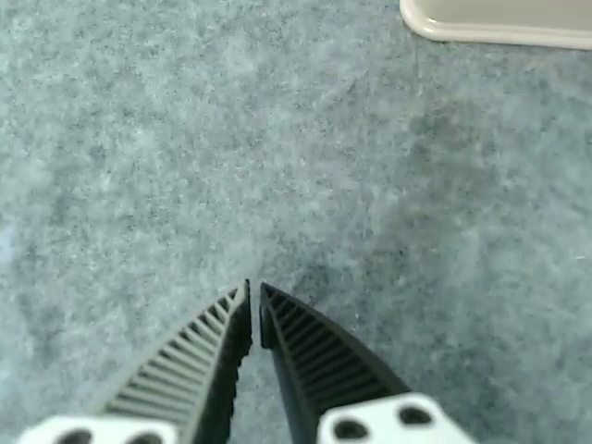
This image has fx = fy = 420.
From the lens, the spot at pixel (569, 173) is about 16.7 centimeters away.
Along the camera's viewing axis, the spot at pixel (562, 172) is 16.7 centimeters out.
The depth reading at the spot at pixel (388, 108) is 17.7 centimeters.
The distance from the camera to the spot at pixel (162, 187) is 18.3 centimeters.
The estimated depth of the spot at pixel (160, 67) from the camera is 19.2 centimeters.
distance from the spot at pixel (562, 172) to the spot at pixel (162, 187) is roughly 16.4 centimeters
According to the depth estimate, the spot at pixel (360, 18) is 18.5 centimeters from the camera.
